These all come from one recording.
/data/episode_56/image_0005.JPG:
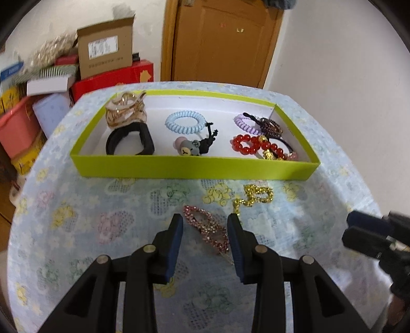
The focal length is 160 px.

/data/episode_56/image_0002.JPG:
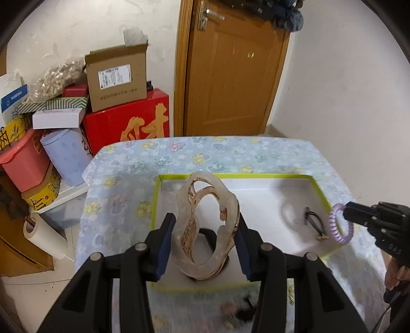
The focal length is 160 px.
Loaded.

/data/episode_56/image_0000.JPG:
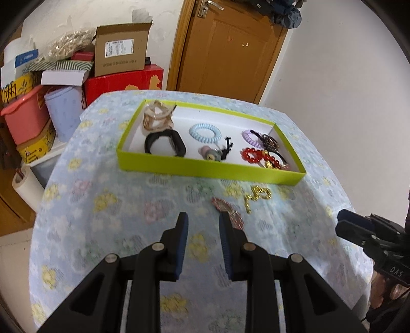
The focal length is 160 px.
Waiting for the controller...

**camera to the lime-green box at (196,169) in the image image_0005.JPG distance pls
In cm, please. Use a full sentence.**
The range from the camera to the lime-green box at (196,169) in the image image_0005.JPG is 14.4 centimeters.

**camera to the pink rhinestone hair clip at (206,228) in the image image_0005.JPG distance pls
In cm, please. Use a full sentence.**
The z-distance from the camera to the pink rhinestone hair clip at (206,228) in the image image_0005.JPG is 12.2 centimeters.

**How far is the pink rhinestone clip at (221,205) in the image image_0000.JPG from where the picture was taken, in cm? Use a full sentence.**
The camera is separated from the pink rhinestone clip at (221,205) in the image image_0000.JPG by 18.0 centimeters.

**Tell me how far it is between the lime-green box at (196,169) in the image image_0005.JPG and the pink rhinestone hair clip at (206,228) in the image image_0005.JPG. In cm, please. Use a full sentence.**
Measured point to point, the lime-green box at (196,169) in the image image_0005.JPG and the pink rhinestone hair clip at (206,228) in the image image_0005.JPG are 5.4 centimeters apart.

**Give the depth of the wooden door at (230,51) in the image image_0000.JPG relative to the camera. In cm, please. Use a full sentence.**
From where the picture was taken, the wooden door at (230,51) in the image image_0000.JPG is about 80.5 centimeters away.

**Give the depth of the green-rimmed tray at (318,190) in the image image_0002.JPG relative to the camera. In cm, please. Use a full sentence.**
The camera sees the green-rimmed tray at (318,190) in the image image_0002.JPG at a depth of 23.4 centimeters.

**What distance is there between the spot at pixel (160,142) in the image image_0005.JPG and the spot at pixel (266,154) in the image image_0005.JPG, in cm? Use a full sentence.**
The vector from the spot at pixel (160,142) in the image image_0005.JPG to the spot at pixel (266,154) in the image image_0005.JPG has a length of 12.5 centimeters.

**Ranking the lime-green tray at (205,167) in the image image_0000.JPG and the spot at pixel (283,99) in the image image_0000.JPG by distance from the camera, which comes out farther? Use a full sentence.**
Between the lime-green tray at (205,167) in the image image_0000.JPG and the spot at pixel (283,99) in the image image_0000.JPG, the one lying at greater depth is the spot at pixel (283,99) in the image image_0000.JPG.

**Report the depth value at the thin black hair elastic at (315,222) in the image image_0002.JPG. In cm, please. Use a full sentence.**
Measured from the camera, the thin black hair elastic at (315,222) in the image image_0002.JPG is 21.4 centimeters away.

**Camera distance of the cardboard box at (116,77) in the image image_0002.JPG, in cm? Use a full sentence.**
The camera is separated from the cardboard box at (116,77) in the image image_0002.JPG by 45.1 centimeters.

